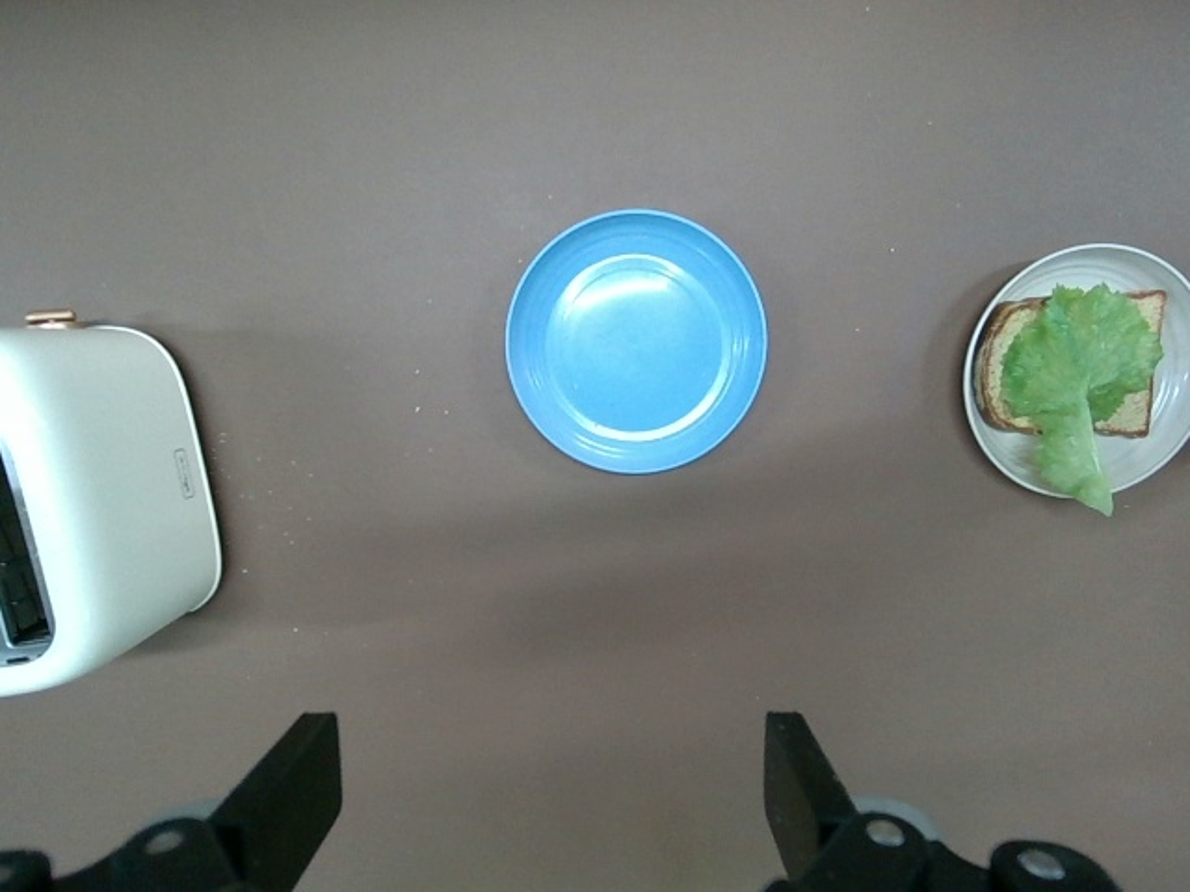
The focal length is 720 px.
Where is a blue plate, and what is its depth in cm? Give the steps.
Pixel: (638, 335)
Edge pixels: (635, 210), (635, 472)
Apparent size = 472 - 210 = 262 px
True size ≈ 19.9 cm
Depth = focal length × true size / apparent size = 720 × 19.9 / 262 = 54.7 cm
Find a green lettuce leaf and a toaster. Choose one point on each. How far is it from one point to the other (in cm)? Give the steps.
Green lettuce leaf: pixel (1088, 352), depth ≈ 52.5 cm
Toaster: pixel (108, 534), depth ≈ 44.8 cm
Gap in the image plane ≈ 67.9 cm
Depth gap = 52.5 - 44.8 = 7.7 cm
Total distance = √(gap in the image plane² + depth gap²) = √(67.9² + 7.7²) = 68.3 cm
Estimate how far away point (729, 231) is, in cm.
55.8
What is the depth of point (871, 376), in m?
0.578
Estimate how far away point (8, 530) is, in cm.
43.7
